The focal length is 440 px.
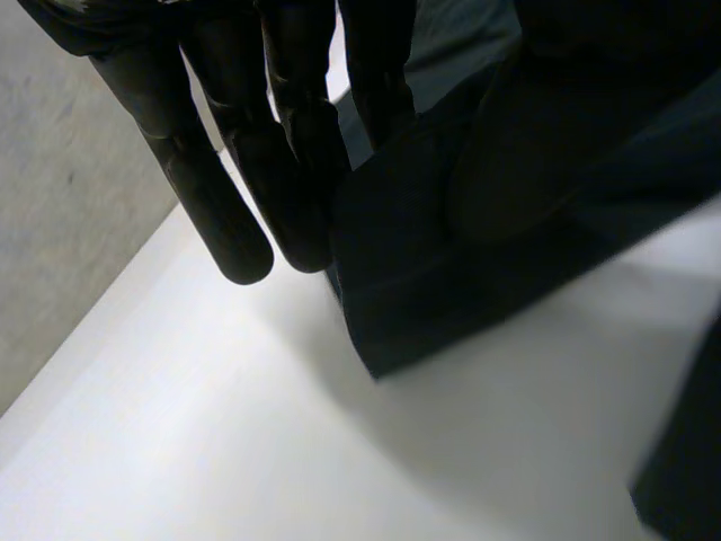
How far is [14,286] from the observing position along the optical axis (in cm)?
45.8

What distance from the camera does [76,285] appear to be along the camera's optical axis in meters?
0.49

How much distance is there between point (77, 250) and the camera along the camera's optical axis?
483 millimetres

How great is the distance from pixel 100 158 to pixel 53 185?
0.06m

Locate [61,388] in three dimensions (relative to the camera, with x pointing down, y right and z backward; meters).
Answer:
(0.104, -0.275, -0.401)

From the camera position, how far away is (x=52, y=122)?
45.0cm

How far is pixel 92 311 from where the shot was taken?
0.49m

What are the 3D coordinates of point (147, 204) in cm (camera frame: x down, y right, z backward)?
(-8.1, -25.0, -51.3)

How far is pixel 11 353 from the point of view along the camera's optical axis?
0.47 m

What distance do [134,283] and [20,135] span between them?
183 millimetres

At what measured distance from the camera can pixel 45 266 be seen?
18.52 inches

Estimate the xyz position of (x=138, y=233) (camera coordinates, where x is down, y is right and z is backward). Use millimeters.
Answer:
(-47, -261, -513)

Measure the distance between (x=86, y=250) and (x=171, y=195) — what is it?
111 mm

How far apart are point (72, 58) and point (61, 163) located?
108mm

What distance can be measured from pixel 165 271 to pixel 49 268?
0.16m

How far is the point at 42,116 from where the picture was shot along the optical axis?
1.459 ft

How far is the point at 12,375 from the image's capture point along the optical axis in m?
0.47

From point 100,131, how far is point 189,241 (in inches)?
6.92
